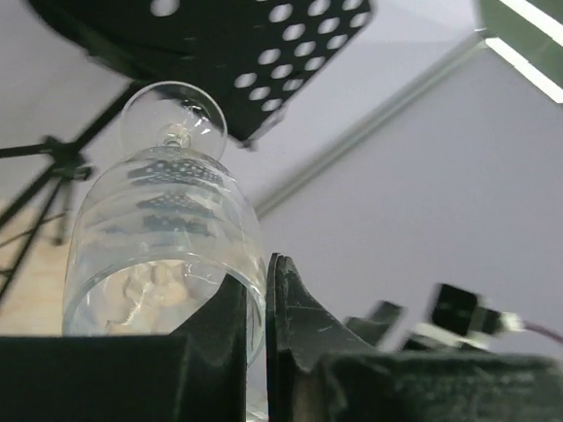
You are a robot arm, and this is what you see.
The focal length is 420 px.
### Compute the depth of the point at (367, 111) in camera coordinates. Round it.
about 102 centimeters

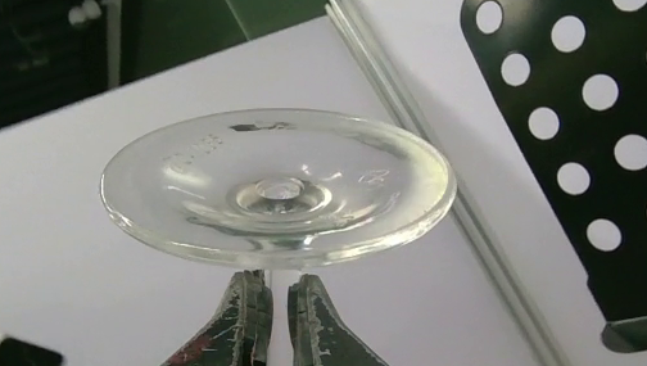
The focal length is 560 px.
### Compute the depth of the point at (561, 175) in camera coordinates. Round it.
about 39 centimeters

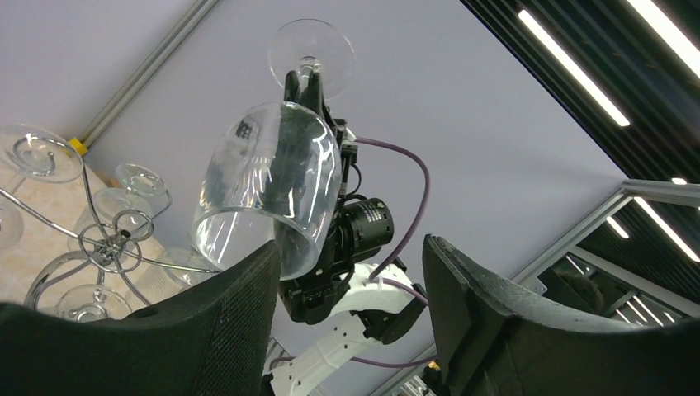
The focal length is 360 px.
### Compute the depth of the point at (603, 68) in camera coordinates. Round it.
about 244 centimeters

